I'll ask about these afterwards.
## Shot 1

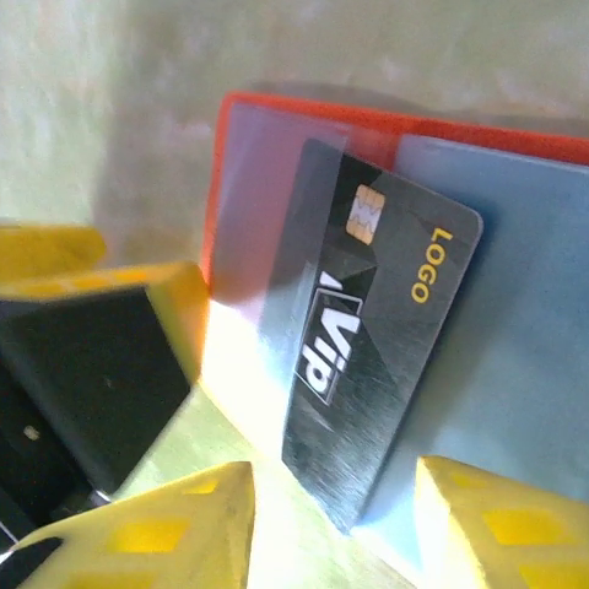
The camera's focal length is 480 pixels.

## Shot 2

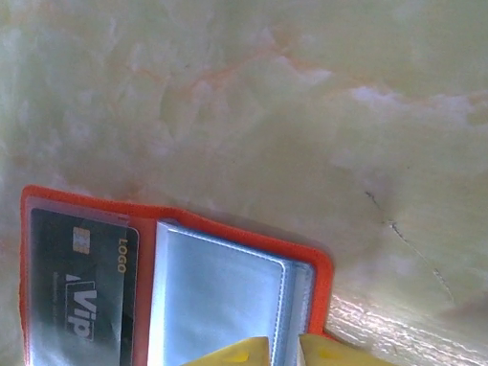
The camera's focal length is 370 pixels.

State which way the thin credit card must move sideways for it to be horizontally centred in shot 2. Right
